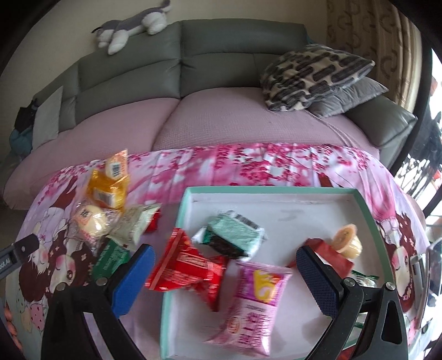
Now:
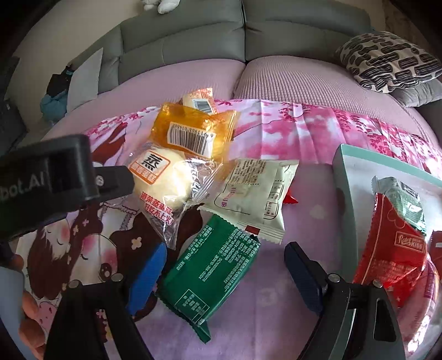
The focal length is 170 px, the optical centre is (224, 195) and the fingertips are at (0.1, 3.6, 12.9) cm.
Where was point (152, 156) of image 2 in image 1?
[84, 210]
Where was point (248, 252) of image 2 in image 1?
[120, 256]
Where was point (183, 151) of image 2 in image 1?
[101, 204]
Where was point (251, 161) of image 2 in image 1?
[132, 208]
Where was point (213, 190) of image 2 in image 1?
[114, 226]
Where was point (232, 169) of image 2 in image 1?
[124, 213]
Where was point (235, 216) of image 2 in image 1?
[118, 239]
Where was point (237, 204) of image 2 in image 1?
[119, 233]
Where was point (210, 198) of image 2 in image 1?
[111, 231]
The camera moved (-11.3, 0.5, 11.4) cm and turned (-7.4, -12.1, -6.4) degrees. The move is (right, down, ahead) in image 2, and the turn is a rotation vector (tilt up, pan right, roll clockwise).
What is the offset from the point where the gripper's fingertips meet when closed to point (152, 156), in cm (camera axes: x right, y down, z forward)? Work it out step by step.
Match in image 1: (84, 210)
Lens distortion: too large to triangulate
Depth ≈ 13.0 cm
Right of the camera ≈ -6.0 cm
Down from the camera ≈ -3.3 cm
Offset = (right, down, depth) - fingertips = (-6.0, -3.3, 13.0) - (0.1, 3.6, 12.9) = (-6.1, -6.9, 0.1) cm
Between the fingers? no
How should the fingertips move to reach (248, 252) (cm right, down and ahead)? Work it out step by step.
Match in image 1: (120, 256)
Lens distortion: too large to triangulate
Depth ≈ 10.0 cm
Right of the camera ≈ 1.5 cm
Down from the camera ≈ 3.5 cm
Offset = (right, down, depth) - fingertips = (1.5, 3.5, 10.0) - (0.1, 3.6, 12.9) = (1.4, -0.1, -2.9) cm
Between the fingers? maybe
